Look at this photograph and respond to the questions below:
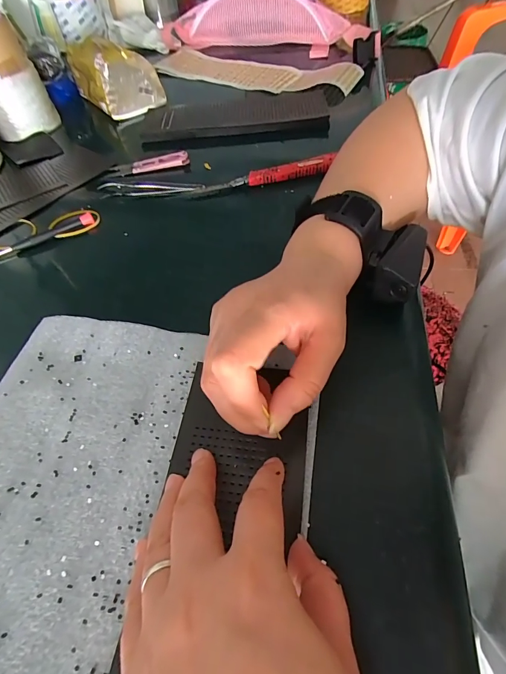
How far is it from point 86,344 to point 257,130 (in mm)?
361

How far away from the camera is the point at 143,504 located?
0.202 meters

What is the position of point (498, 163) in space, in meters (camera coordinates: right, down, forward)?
(0.167, -0.118, 0.235)

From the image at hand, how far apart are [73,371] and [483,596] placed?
0.305 meters

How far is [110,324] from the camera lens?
27.7 cm

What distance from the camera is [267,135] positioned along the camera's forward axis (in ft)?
1.509

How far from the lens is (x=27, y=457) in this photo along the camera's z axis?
0.723ft

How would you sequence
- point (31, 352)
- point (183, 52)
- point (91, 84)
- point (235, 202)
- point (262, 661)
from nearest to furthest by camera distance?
point (262, 661) → point (31, 352) → point (235, 202) → point (91, 84) → point (183, 52)

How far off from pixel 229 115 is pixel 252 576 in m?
0.499

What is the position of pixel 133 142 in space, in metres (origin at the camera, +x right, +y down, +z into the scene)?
(-0.185, -0.300, 0.533)

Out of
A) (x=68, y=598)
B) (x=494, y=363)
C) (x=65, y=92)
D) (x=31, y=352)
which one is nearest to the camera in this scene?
(x=68, y=598)

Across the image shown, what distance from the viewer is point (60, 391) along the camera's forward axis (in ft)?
0.814

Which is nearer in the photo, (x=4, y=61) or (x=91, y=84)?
(x=4, y=61)

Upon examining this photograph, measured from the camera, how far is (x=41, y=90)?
48.4cm

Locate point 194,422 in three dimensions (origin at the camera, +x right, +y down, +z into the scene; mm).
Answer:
(-39, 56, 228)

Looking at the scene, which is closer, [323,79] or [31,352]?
[31,352]

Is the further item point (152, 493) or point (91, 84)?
point (91, 84)

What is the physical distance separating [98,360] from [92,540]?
0.400 feet

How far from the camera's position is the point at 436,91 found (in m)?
0.269

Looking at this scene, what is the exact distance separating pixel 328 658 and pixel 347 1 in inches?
38.42

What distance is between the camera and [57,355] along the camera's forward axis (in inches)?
10.51

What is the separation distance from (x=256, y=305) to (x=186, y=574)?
0.392 feet

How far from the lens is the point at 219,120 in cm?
44.7
